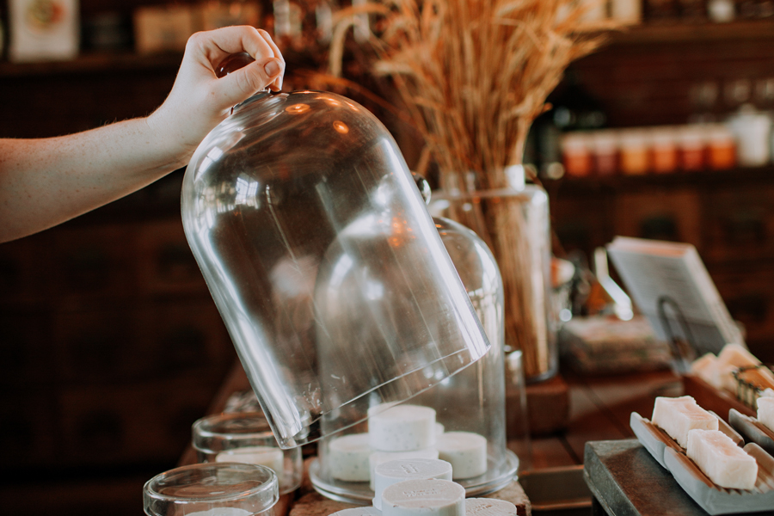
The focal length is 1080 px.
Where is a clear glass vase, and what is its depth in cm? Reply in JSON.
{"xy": [517, 261], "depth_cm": 137.0}
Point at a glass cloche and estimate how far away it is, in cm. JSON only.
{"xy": [323, 261], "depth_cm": 84.1}
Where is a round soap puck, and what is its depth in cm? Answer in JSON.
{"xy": [407, 473], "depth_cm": 93.5}
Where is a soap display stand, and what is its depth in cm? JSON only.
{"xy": [470, 486], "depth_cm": 102.2}
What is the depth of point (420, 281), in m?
0.857
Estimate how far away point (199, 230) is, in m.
0.855
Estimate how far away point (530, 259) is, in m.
1.379
